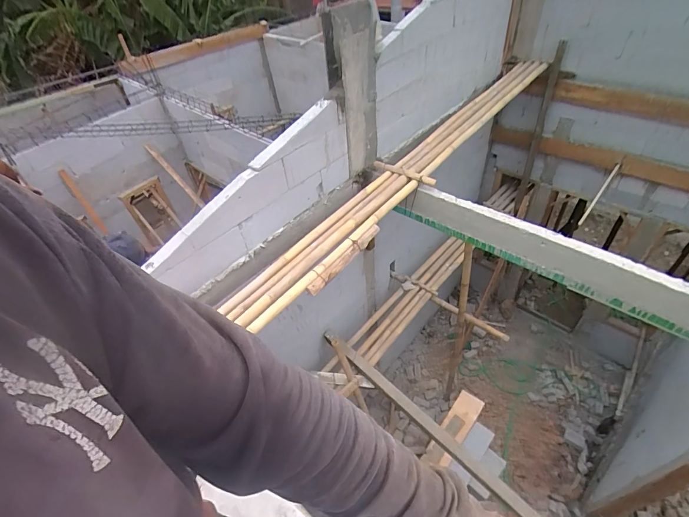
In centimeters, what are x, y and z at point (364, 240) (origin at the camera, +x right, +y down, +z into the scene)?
(11.0, -10.0, 205.8)

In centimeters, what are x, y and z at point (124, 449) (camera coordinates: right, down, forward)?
(-12.8, 11.1, 21.4)

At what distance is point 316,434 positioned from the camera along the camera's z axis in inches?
12.98

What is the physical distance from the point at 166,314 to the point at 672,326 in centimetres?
236.0

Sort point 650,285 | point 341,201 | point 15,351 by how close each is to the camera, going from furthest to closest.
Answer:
point 341,201
point 650,285
point 15,351

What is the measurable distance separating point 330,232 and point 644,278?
158.6 cm

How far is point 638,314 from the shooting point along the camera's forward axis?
191.6 cm

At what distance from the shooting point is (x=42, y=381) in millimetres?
177

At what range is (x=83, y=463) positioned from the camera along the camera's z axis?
0.601ft

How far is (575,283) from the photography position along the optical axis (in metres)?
2.051

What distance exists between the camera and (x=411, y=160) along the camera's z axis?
2693 mm

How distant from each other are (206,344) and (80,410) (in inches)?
3.90

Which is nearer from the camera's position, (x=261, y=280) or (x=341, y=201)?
(x=261, y=280)

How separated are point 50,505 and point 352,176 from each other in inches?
98.03

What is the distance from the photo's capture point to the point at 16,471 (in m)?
0.152

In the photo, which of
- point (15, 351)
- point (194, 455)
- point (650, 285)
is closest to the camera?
point (15, 351)

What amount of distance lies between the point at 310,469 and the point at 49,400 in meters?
0.222

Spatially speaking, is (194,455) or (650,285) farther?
(650,285)

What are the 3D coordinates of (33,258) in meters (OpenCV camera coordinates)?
(-0.163, 0.000, 0.193)

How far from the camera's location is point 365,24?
6.846 ft

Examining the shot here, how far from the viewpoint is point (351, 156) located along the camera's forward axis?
242.9 centimetres

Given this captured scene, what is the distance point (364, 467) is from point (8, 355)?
28.4 cm

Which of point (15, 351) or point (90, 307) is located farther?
point (90, 307)
